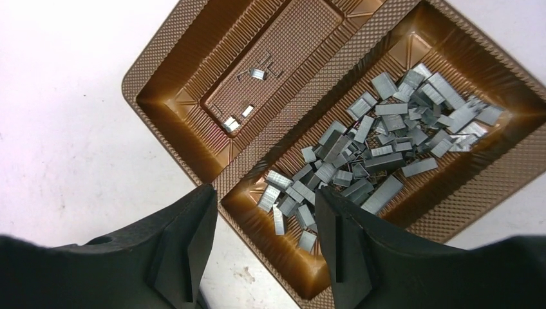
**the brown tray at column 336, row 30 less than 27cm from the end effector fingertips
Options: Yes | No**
Yes

